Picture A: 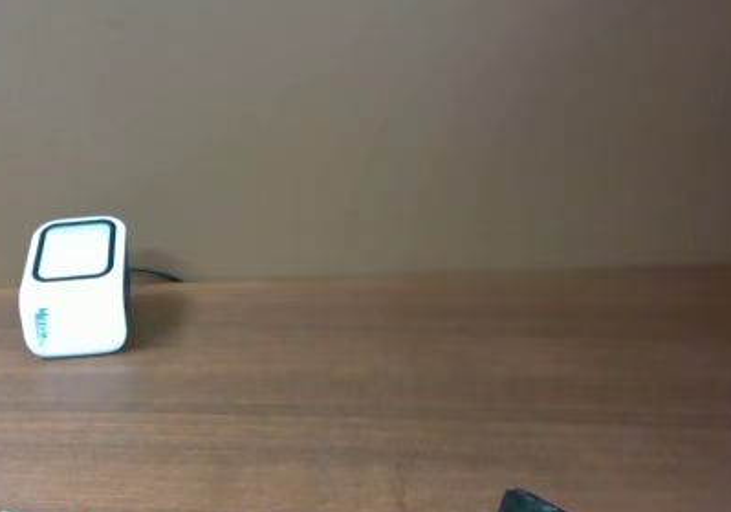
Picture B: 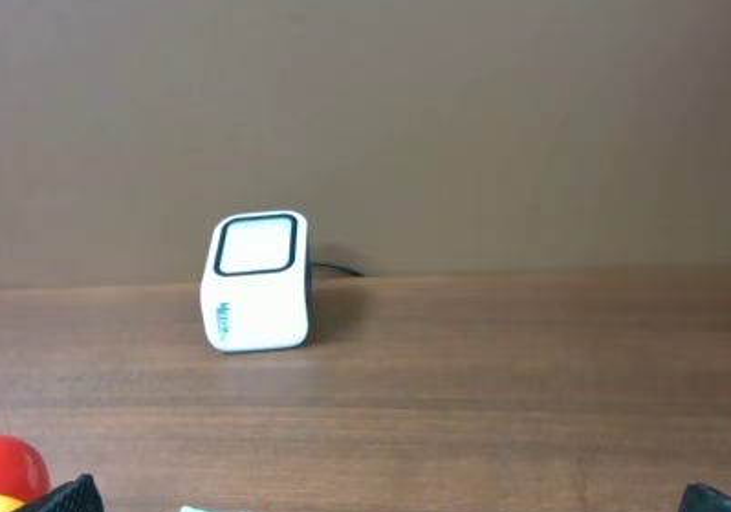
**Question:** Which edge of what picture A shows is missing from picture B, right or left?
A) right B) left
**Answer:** A

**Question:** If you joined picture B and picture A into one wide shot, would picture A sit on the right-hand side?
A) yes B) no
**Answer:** A

